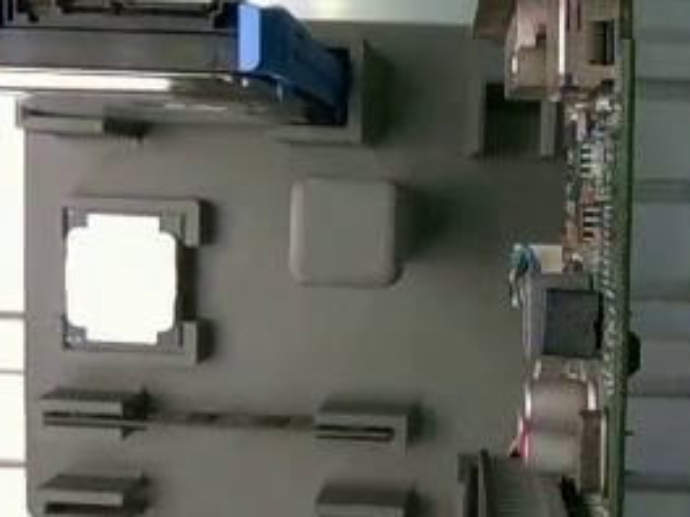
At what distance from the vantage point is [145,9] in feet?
0.879

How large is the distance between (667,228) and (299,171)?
0.148m

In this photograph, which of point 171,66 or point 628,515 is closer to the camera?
point 171,66

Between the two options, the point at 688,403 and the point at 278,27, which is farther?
the point at 688,403

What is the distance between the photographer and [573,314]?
136 millimetres

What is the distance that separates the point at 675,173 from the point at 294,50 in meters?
0.184

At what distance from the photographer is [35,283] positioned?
0.431m

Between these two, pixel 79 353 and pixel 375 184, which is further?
pixel 79 353

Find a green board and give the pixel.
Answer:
(607, 343)

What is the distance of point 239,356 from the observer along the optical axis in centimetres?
42.1

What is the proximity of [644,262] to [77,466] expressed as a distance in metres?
0.245

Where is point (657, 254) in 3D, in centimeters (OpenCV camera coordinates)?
(12.4, -0.2, 39.9)

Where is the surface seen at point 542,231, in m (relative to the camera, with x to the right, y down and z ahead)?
(0.078, -0.011, 0.401)

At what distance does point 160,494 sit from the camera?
43.0 cm

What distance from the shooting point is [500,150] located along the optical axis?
0.379 m

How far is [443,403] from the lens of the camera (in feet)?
1.347

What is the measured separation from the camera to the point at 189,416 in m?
0.419

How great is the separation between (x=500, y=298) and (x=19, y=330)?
7.82 inches
